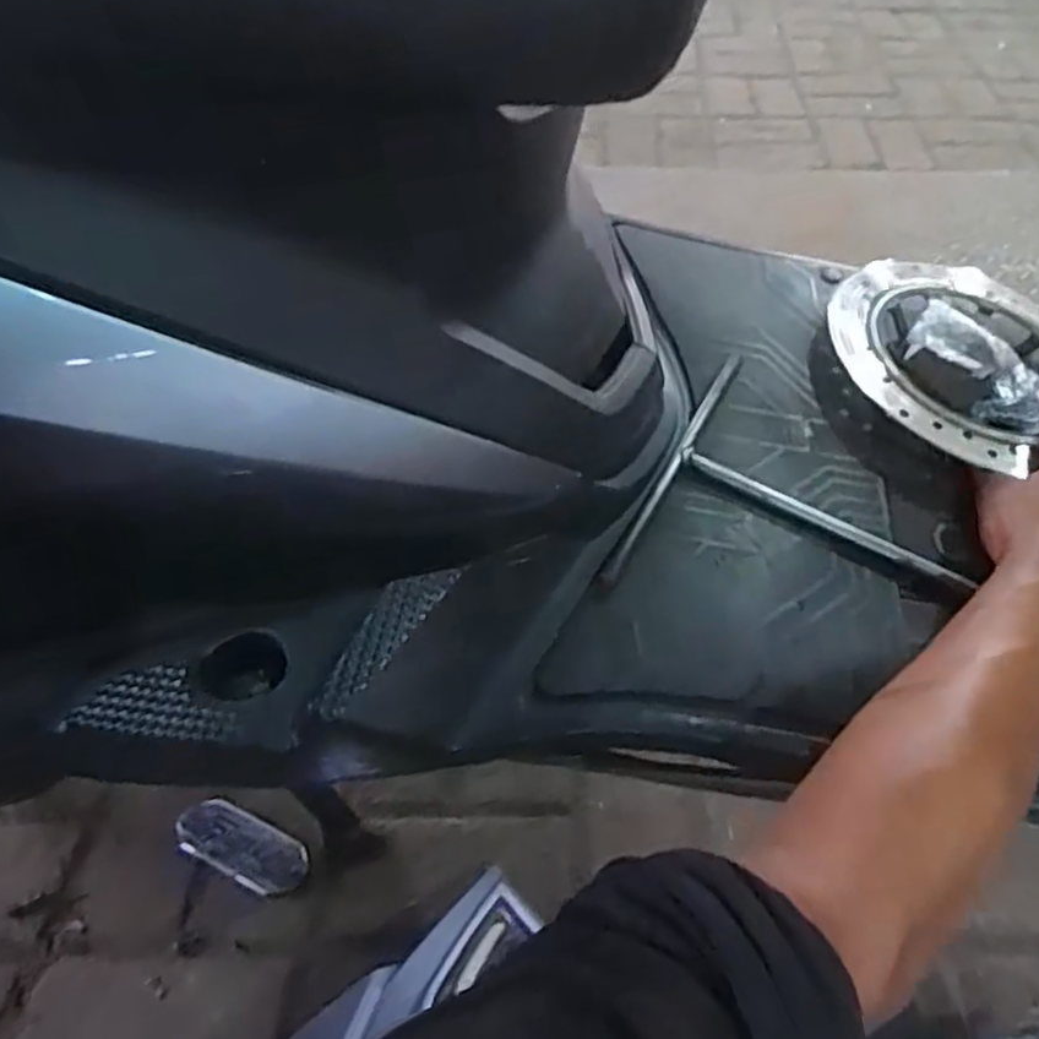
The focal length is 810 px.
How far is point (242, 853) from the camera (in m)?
0.721
